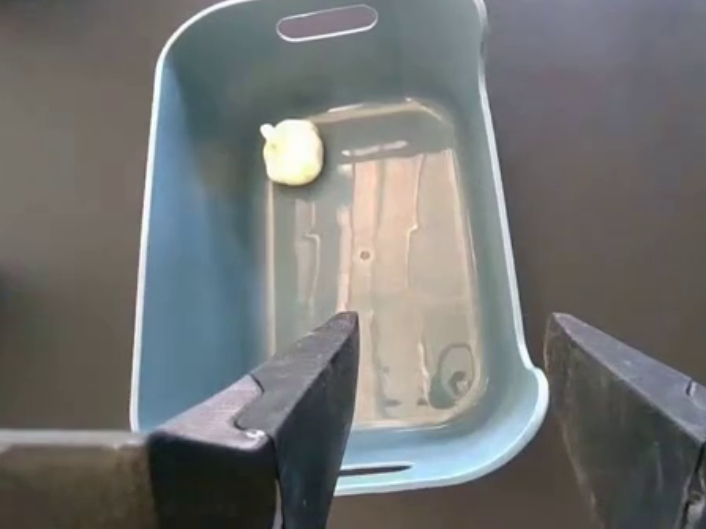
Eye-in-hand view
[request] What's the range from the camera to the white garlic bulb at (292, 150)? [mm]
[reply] 265 mm.
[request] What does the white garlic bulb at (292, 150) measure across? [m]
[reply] 0.03 m.
